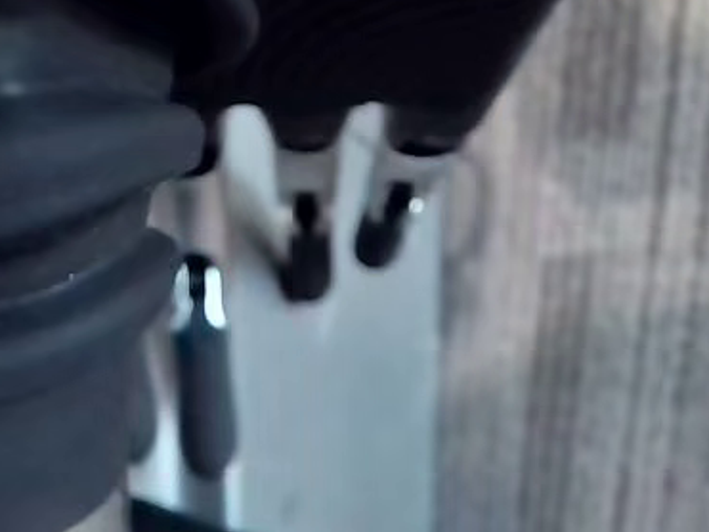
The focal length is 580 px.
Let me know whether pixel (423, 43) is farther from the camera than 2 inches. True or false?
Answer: true
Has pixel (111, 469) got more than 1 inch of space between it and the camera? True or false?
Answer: true
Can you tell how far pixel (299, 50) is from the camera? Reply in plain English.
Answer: Along the camera's viewing axis, pixel (299, 50) is 3.2 inches out.
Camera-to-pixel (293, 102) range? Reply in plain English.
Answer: The depth at pixel (293, 102) is 3.7 inches.
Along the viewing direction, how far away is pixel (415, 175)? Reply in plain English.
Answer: Along the camera's viewing axis, pixel (415, 175) is 5.7 inches out.
